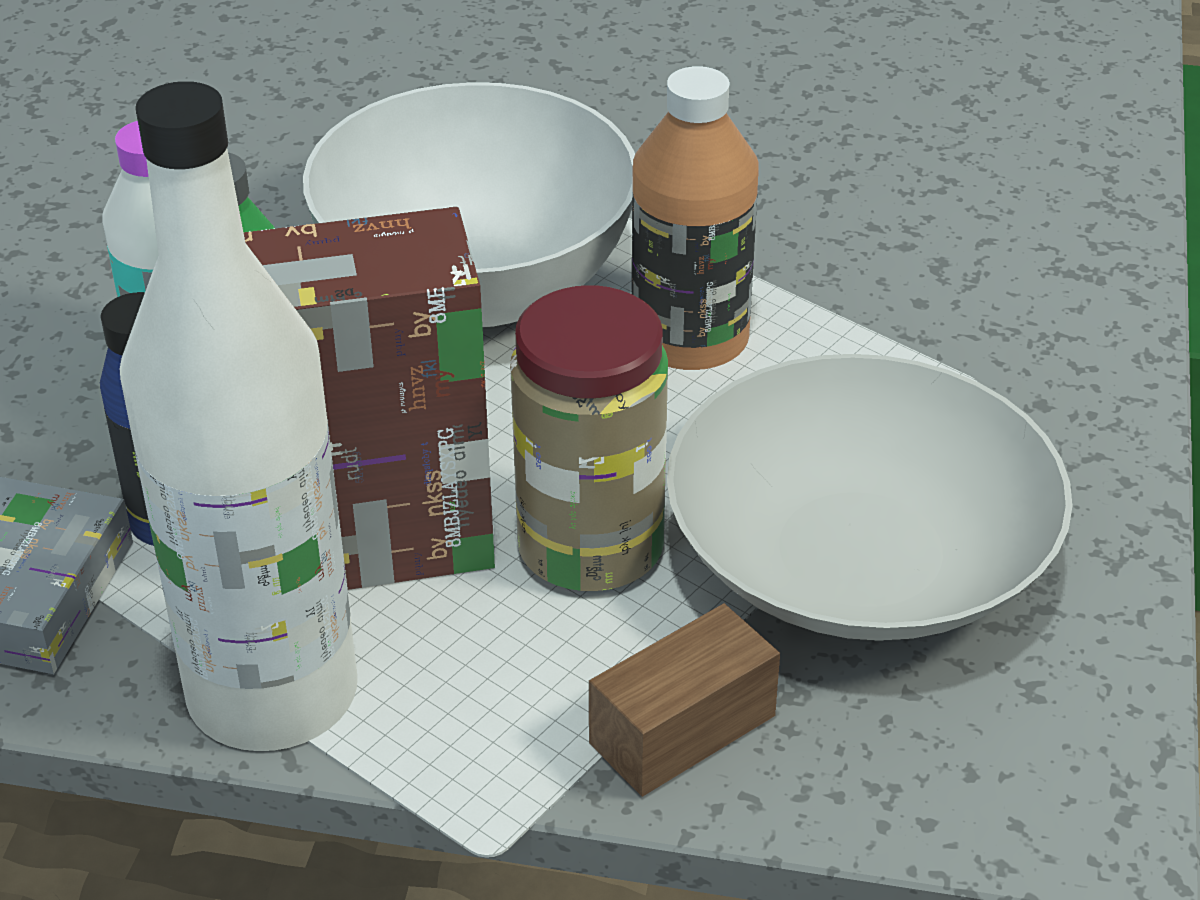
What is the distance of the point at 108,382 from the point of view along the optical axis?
3.099 ft

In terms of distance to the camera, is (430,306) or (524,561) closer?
(430,306)

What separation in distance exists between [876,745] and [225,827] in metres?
1.267

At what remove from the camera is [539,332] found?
908 mm

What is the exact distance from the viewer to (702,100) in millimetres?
1007

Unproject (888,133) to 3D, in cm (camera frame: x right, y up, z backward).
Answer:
(17.3, 19.0, -126.5)

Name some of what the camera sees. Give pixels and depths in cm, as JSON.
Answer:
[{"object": "box", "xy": [397, 386], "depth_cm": 90.4}, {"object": "bowl", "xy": [869, 495], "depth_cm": 101.9}]

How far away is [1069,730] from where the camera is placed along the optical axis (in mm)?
916

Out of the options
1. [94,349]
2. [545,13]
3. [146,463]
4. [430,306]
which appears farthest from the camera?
[545,13]

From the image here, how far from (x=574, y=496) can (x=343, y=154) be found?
311mm

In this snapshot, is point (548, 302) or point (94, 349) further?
point (94, 349)

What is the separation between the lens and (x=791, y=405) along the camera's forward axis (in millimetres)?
1031

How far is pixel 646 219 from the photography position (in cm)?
104.8

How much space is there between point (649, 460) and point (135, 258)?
0.280m

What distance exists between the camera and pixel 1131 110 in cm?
128.3

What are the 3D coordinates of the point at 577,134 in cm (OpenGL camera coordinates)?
(-1.2, 17.4, -116.3)

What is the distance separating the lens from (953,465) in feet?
3.340

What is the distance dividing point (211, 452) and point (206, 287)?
2.57 inches
